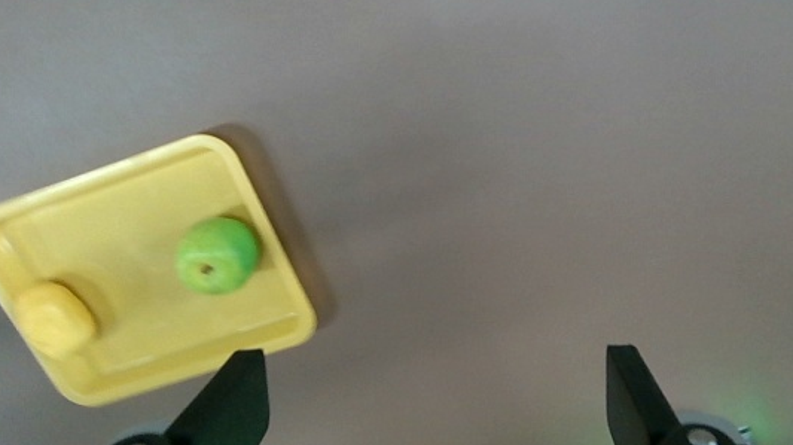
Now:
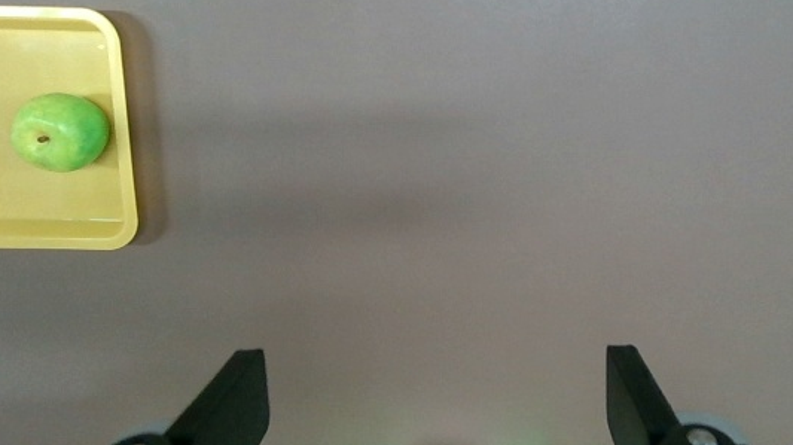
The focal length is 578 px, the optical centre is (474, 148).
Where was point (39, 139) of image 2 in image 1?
[203, 271]
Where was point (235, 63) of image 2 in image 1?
[346, 133]
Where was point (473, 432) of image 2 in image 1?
[691, 396]
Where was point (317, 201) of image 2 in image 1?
[469, 234]
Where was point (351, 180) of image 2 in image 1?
[495, 203]
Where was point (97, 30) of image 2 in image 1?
[210, 150]
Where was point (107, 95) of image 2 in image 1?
[242, 206]
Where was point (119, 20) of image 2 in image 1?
[226, 132]
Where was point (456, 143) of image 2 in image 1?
[585, 132]
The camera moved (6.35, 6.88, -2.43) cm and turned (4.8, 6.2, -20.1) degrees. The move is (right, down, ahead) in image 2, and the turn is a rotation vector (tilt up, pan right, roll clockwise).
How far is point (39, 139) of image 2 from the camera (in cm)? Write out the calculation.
In image 1: (203, 271)
Lens distortion: small
Without the rotation = (203, 271) rotated by (-4.8, -6.2, 20.1) degrees = (81, 210)
Disparity in y = 210 - 139 = 71 px
Pixels from centre = 210 - 148 = 62 px
Depth = (focal length * move down - pixels from centre * move ahead) / disparity = (578 * 6.88 - 62 * (-2.43)) / 71 = (3976.64 - (-150.66)) / 71 = 4127.3 / 71 = 58.1 cm
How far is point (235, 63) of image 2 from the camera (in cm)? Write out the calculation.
In image 1: (346, 133)
Lens distortion: small
Without the rotation = (346, 133) rotated by (-4.8, -6.2, 20.1) degrees = (285, 125)
Disparity in y = 125 - 63 = 62 px
Pixels from centre = 125 - 148 = -23 px
Depth = (focal length * move down - pixels from centre * move ahead) / disparity = (578 * 6.88 - (-23) * (-2.43)) / 62 = (3976.64 - 55.89) / 62 = 3920.75 / 62 = 63.2 cm
